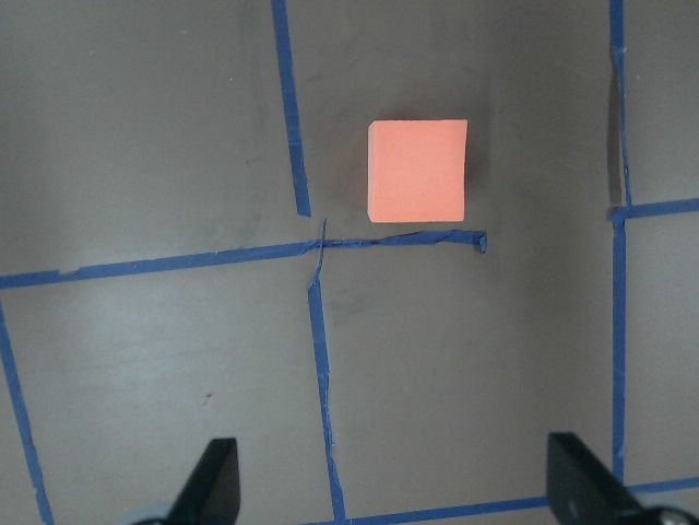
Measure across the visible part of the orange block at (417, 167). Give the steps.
True span: about 6.2 cm
Opposite edges: (417, 120), (417, 221)
Span in pixels = 221 - 120 = 101 px
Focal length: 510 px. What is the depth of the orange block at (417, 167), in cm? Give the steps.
Depth = focal length * true span / span in pixels = 510 * 6.2 / 101 = 31.3 cm
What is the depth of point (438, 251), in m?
0.391
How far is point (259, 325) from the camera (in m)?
0.398
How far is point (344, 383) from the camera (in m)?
0.410
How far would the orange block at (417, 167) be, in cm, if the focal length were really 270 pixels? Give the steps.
Depth = focal length * true span / span in pixels = 270 * 6.2 / 101 = 16.6 cm
